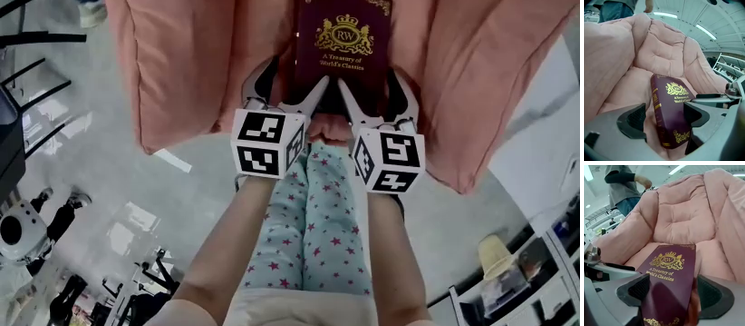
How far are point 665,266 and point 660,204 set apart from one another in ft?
1.468

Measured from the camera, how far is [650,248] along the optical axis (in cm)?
30.1

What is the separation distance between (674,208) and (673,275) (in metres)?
0.398

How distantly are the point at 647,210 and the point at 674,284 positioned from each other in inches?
17.39

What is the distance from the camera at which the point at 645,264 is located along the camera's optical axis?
14.1 cm

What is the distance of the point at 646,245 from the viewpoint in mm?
343

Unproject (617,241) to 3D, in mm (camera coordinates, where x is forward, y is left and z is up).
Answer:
(240, 214, 19)

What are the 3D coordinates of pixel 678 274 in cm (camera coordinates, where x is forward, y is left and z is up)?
(10.4, -2.4, -5.5)

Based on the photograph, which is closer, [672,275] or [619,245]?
[672,275]

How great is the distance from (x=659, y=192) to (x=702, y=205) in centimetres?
37.6

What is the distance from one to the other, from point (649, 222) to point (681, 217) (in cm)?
20.4

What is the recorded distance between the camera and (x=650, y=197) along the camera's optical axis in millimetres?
395

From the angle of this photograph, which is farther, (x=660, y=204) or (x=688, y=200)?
(x=660, y=204)

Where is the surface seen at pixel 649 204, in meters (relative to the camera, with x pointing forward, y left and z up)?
(0.385, 0.113, 0.293)

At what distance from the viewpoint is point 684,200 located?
32.5cm

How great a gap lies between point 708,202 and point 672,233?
10.54 inches

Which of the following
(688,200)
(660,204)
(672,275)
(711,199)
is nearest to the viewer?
(672,275)

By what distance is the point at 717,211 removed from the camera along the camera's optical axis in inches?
7.20

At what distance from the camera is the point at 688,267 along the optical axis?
0.106 metres

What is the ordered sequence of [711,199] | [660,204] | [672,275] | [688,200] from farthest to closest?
[660,204]
[688,200]
[711,199]
[672,275]

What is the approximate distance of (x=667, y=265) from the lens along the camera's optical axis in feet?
0.416

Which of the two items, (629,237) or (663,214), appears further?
(663,214)

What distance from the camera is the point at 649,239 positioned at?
366 mm
